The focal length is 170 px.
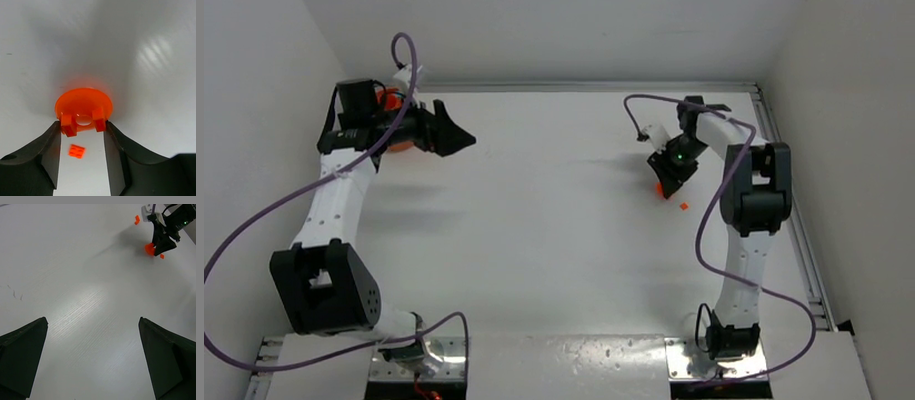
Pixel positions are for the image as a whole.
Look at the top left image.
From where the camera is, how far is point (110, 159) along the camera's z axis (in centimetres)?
10.9

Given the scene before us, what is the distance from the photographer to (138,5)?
100 millimetres

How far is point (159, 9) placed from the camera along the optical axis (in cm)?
10.1

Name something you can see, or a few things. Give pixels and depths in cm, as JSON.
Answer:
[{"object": "table", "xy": [10, 61], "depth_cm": 12.6}]

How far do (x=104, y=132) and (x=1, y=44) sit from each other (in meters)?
0.105

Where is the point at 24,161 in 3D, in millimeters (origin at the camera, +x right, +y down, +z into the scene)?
(-29, 25, 63)

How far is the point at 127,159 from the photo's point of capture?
0.071 m

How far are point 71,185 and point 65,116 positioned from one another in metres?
0.141

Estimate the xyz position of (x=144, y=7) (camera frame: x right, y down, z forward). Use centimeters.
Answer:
(2.7, -5.3, 10.1)

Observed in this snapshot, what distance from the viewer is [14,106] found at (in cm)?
15.0

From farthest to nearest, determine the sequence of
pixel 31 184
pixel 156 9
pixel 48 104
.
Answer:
pixel 48 104 > pixel 156 9 > pixel 31 184

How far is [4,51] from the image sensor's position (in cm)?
12.1

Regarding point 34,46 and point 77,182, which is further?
point 77,182

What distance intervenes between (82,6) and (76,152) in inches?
5.50

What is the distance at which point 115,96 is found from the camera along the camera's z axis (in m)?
0.137

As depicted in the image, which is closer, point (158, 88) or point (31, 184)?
point (31, 184)

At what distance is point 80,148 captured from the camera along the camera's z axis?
17.5 centimetres

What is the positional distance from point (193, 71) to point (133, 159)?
3.39 inches
